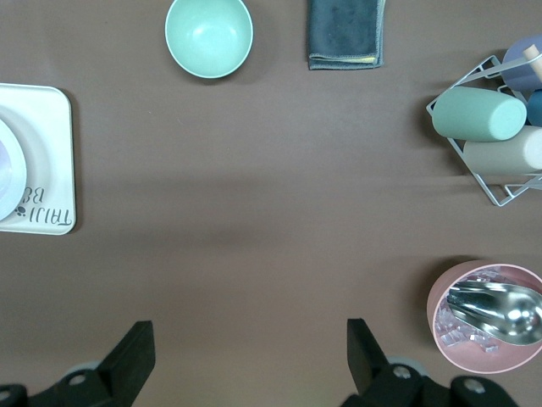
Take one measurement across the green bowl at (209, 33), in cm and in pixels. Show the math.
True span ≈ 13.6 cm
Edges: (166, 39), (251, 39)
Span in pixels = 251 − 166 = 85 px
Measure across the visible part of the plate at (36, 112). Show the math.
True span ≈ 26.6 cm
Edges: (38, 86), (38, 233)
Span in pixels = 233 − 86 = 147 px
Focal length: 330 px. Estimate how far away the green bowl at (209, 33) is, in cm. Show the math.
Depth = focal length × true span ÷ span in pixels = 330 × 13.6 ÷ 85 = 52.8 cm
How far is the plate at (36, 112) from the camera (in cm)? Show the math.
Depth = focal length × true span ÷ span in pixels = 330 × 26.6 ÷ 147 = 59.7 cm
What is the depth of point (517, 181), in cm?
57.2
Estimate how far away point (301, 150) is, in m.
0.577
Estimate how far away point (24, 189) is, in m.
0.561
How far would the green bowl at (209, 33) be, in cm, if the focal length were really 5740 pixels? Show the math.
Depth = focal length × true span ÷ span in pixels = 5740 × 13.6 ÷ 85 = 918.4 cm
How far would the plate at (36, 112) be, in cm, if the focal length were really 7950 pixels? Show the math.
Depth = focal length × true span ÷ span in pixels = 7950 × 26.6 ÷ 147 = 1438.6 cm
